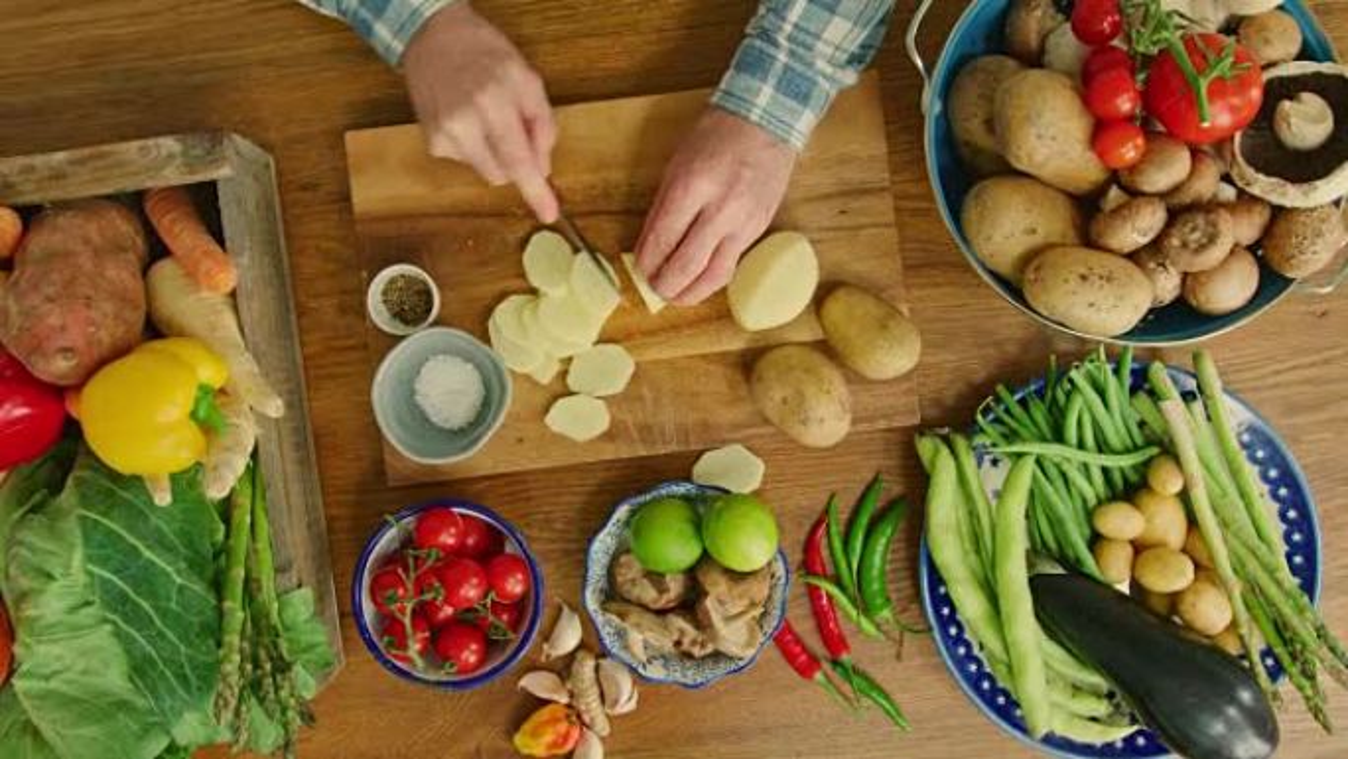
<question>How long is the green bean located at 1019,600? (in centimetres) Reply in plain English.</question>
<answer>close to 18.9 centimeters</answer>
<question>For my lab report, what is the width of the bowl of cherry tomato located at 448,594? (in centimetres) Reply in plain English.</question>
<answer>Looks like 13.5 centimeters.</answer>
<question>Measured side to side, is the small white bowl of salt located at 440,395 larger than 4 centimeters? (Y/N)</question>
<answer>Y</answer>
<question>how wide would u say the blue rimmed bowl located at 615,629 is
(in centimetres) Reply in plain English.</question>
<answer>I'd put it at 14.3 centimeters.</answer>
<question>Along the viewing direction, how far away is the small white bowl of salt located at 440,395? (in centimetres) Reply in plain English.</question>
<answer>About 119.8 centimeters from the camera.</answer>
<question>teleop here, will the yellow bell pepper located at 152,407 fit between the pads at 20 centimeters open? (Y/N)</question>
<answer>Y</answer>
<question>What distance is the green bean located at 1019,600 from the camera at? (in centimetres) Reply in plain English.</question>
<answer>The green bean located at 1019,600 sits about 117.5 centimeters away.</answer>
